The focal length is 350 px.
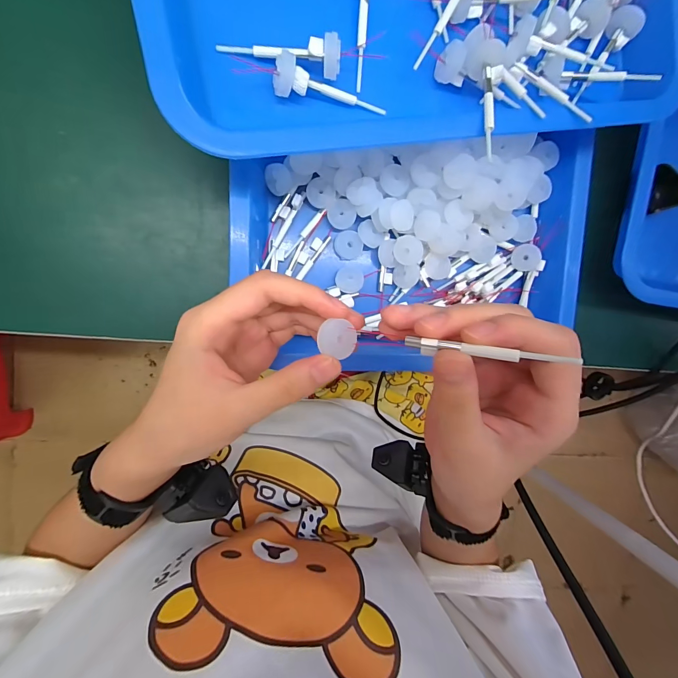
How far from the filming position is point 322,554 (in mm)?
297

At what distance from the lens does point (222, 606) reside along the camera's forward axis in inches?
9.05

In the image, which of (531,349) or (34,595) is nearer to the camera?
(531,349)

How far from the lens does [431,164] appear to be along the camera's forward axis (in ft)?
0.768

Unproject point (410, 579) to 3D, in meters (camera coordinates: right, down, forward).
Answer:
(0.061, 0.204, 0.301)

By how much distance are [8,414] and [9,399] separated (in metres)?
0.048

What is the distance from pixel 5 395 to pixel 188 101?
1.040 meters

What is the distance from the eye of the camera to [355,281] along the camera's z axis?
0.267m

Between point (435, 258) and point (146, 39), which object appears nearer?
point (146, 39)

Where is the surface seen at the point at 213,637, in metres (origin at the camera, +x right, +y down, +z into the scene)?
(-0.075, 0.180, 0.214)

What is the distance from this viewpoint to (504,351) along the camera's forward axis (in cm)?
13.7

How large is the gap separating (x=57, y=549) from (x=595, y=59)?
1.685 ft

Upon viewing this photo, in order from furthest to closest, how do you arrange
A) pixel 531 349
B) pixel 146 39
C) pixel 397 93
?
pixel 397 93 > pixel 146 39 > pixel 531 349

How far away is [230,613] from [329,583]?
0.242ft

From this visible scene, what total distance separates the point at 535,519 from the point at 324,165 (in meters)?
0.270

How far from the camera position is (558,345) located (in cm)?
14.2

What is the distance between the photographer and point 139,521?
0.293 metres

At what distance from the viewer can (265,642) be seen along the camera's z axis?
0.219m

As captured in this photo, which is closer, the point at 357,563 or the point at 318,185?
the point at 318,185

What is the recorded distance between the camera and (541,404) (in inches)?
6.18

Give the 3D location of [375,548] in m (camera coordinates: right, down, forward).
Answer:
(0.034, 0.195, 0.330)

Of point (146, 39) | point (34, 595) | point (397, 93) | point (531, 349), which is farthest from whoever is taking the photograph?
point (34, 595)

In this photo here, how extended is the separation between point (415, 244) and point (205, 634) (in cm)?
28.5
